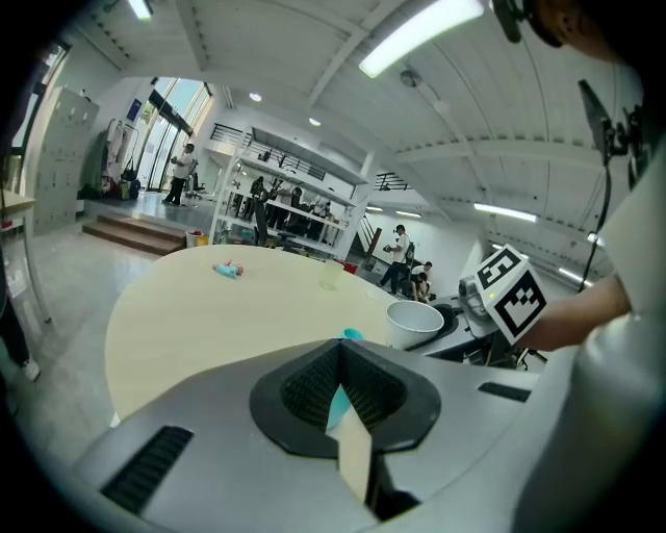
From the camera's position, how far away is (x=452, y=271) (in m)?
4.159

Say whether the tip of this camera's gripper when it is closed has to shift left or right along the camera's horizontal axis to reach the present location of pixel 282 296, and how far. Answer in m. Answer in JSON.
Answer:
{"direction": "left", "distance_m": 0.158}

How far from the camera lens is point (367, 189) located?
246.0cm

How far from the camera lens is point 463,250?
3935 mm

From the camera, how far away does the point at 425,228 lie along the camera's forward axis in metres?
4.906

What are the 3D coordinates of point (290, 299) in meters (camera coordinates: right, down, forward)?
(-0.126, 0.098, 0.429)

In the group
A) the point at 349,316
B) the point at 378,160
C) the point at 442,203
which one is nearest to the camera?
the point at 349,316

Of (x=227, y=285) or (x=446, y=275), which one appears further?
(x=446, y=275)

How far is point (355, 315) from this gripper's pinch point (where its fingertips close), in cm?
38.4

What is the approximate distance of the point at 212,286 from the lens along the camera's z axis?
1.068ft

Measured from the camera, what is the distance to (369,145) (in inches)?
95.48

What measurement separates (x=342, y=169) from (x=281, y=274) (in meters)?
2.096

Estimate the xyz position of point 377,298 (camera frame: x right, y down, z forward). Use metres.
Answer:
(0.194, 0.156, 0.707)

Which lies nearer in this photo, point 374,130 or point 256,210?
point 256,210

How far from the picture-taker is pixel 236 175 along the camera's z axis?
1.568m

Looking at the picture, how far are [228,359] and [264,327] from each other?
4.06 inches

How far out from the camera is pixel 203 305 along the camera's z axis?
26.0 cm

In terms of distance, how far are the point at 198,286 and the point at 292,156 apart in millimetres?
2618

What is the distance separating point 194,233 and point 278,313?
2.467 meters

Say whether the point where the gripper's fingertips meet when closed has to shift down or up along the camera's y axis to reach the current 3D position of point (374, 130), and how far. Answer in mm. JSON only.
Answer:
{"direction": "up", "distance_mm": 2416}

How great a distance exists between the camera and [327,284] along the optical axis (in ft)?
1.978

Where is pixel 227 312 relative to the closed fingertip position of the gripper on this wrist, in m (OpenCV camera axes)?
(-0.229, 0.045, 0.167)

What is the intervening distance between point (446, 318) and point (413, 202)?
522.3 cm

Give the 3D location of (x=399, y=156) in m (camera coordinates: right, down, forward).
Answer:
(1.255, -2.139, 2.621)

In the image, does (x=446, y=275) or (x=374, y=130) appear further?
(x=446, y=275)

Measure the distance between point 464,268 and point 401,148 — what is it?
376.4 cm

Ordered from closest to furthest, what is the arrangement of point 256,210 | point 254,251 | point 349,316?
1. point 349,316
2. point 254,251
3. point 256,210
